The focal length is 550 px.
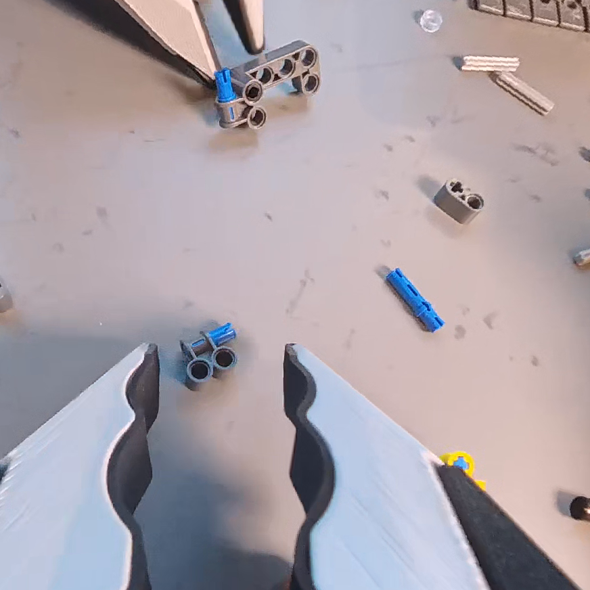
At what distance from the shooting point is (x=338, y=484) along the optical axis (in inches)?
3.42

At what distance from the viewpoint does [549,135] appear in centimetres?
23.9

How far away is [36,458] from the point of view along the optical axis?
0.09 meters

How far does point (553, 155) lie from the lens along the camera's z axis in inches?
9.24

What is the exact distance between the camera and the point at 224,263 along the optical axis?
0.18 m

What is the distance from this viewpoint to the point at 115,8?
0.21 metres

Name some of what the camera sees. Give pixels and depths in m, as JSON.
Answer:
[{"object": "blue pin", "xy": [222, 333], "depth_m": 0.159}, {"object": "beam", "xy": [281, 76], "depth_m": 0.202}]

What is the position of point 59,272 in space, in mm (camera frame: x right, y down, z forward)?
(-71, -5, 160)

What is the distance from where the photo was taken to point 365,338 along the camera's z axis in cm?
17.8

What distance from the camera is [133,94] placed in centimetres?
19.6
